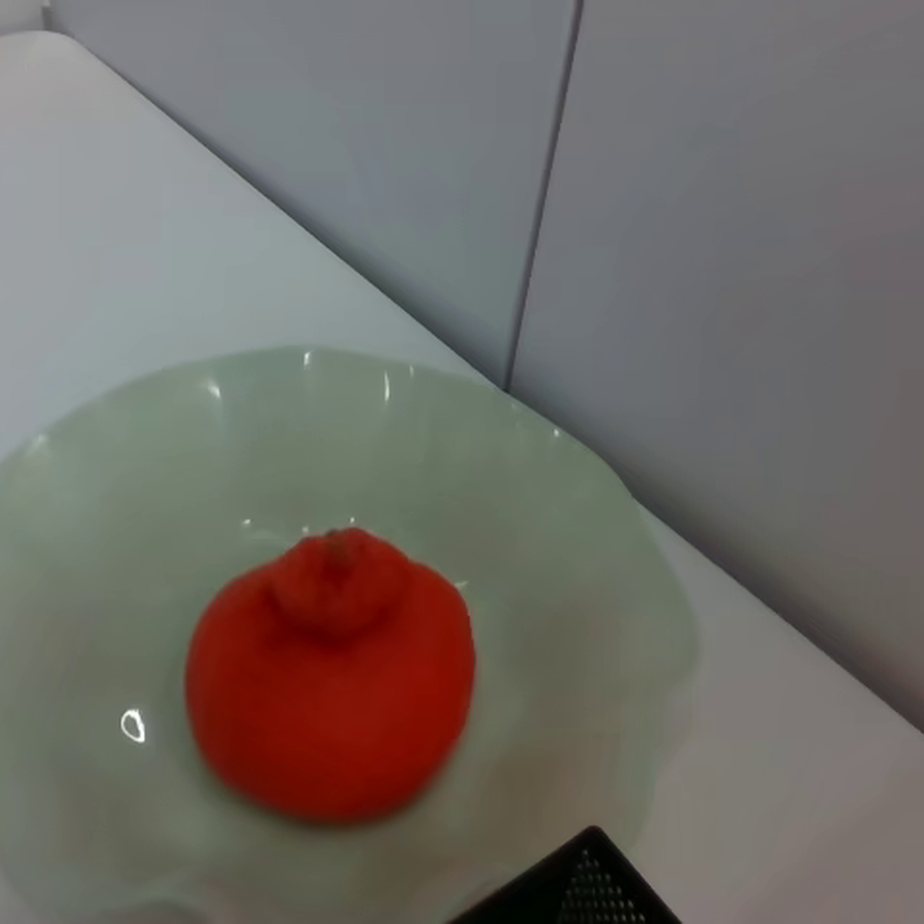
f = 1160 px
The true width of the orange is 0.08 meters.
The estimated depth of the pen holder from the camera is 0.23 meters.
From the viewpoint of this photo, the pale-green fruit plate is 0.37 meters away.
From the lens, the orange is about 0.32 meters away.
